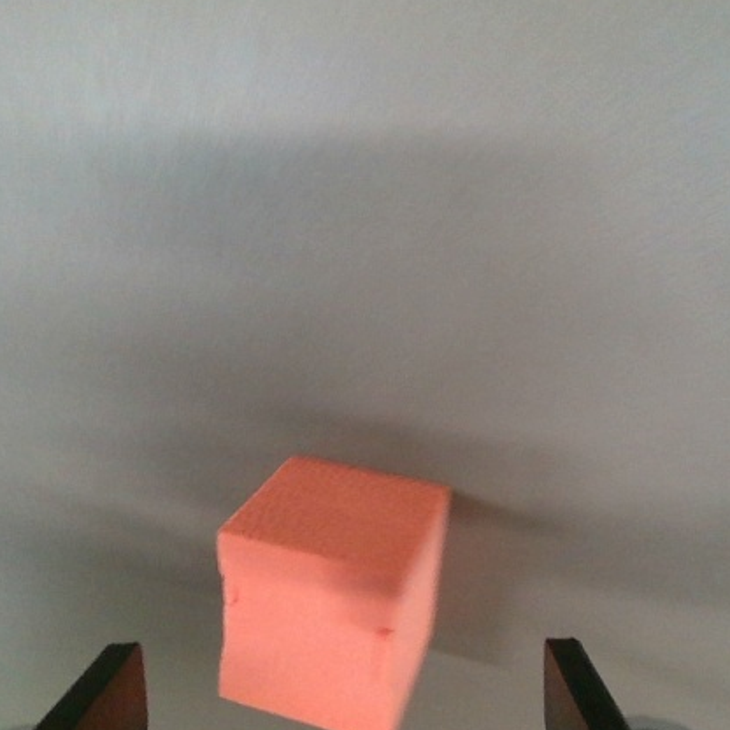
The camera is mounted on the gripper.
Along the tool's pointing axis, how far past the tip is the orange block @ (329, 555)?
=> 3.1 cm
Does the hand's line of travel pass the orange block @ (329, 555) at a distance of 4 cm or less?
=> yes
